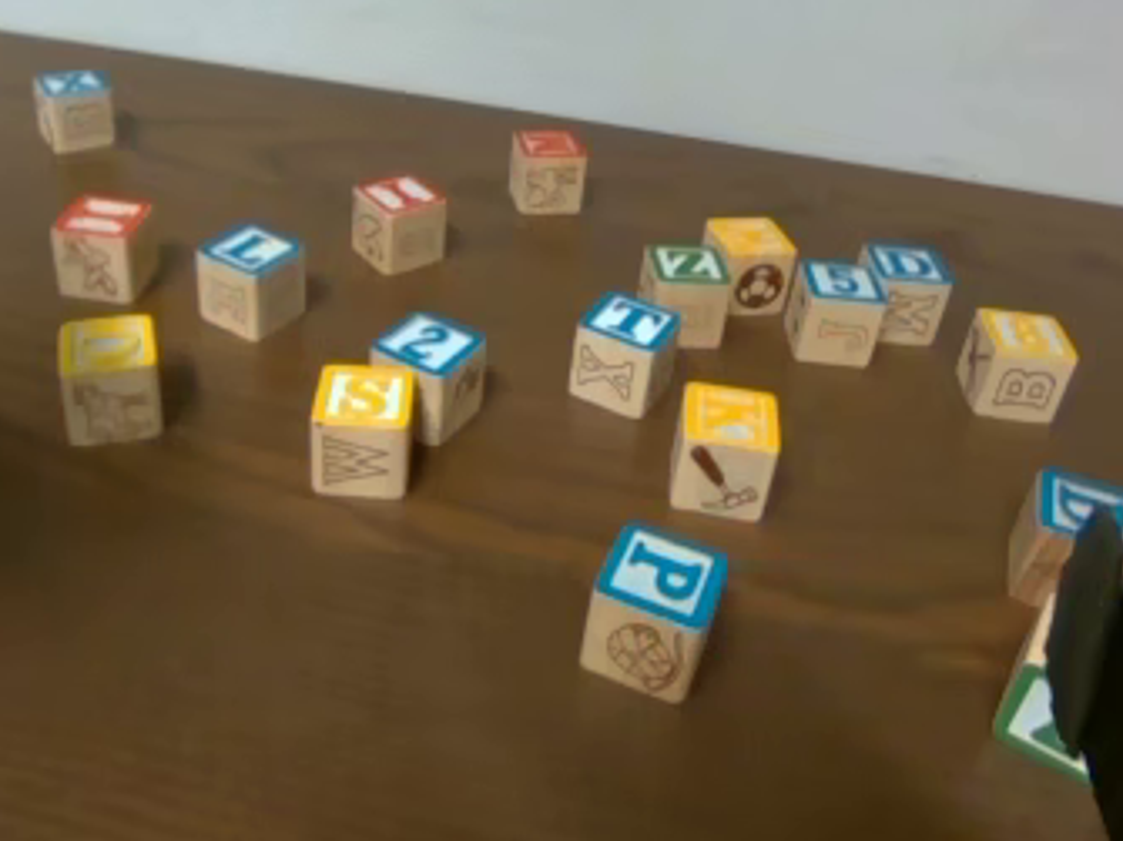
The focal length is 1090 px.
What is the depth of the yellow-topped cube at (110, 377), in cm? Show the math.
Real size ≈ 4.0 cm
Edge pixels: (105, 320), (117, 440)
Size in pixels = √((117 − 105)² + (440 − 320)²) = 121 px
Depth = focal length × real size ÷ size in pixels = 1090 × 4.0 ÷ 121 = 36.0 cm
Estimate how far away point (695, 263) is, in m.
0.432
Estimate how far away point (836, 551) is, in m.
0.348
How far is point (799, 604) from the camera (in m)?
0.327
